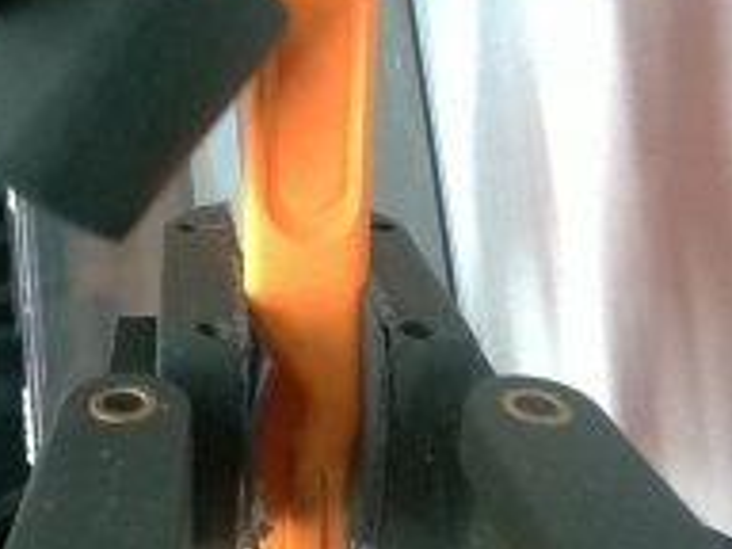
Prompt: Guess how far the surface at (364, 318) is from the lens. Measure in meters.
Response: 0.087

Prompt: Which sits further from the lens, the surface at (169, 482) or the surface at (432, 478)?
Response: surface at (432, 478)

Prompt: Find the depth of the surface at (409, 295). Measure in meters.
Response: 0.090

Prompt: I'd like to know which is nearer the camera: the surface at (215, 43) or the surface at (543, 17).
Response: surface at (215, 43)

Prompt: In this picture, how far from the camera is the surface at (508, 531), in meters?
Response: 0.067

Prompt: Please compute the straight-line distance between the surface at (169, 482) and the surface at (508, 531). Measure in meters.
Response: 0.026

